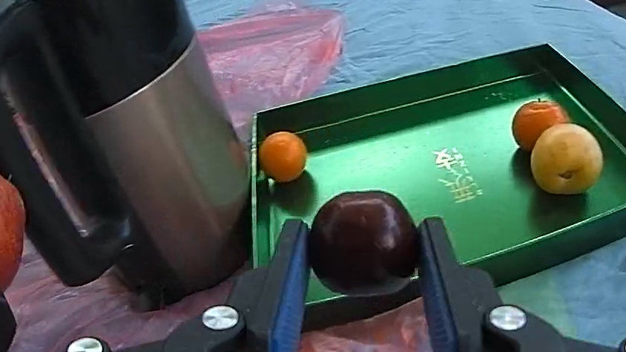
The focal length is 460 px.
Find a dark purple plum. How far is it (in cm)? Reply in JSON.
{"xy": [366, 243], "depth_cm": 10.8}
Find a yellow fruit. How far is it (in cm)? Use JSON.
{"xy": [566, 157], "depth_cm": 28.7}
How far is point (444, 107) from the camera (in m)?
0.427
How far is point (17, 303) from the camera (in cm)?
27.6
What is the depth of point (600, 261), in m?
0.254
